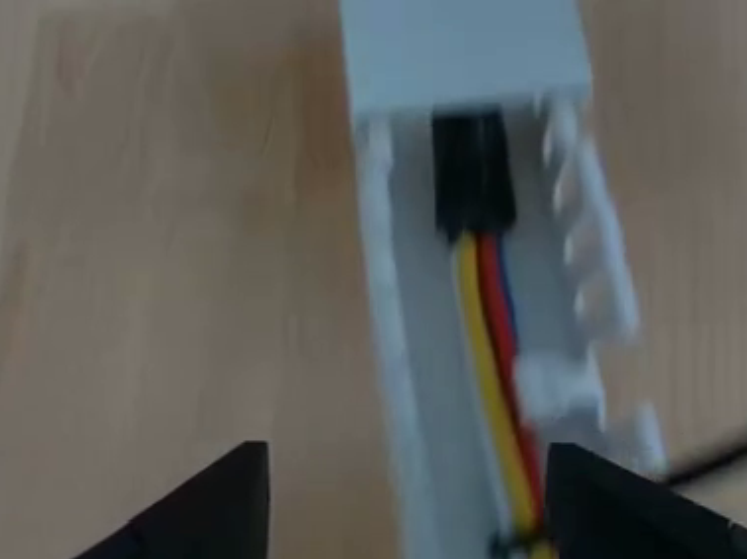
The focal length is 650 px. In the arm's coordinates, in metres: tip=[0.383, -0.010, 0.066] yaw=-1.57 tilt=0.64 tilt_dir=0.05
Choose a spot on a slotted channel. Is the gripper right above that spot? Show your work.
Slotted channel: at (467, 396)
Where the gripper would land: (392, 494)
Offset right in the image ≈ 0.020 m
Offset up in the image ≈ 0.024 m
Image right, in the arm's axes = (cos(yaw), sin(yaw)) = (cos(-1.57), sin(-1.57)) = (0.001, -1.000)
Image up, in the arm's axes = (-sin(yaw), cos(yaw)) = (1.000, 0.001)
Move = offset right × image right + offset up × image up = 0.020 × (0.001, -1.000) + 0.024 × (1.000, 0.001) = (0.024, -0.020) m
Target = tip + move = (0.383, -0.010) + (0.024, -0.020) = (0.407, -0.030) m
Length of the move = √(0.024² + (-0.020)²) = 0.031 m
Lined up (within 0.02 m)? 0.031 ≥ 0.02, so no
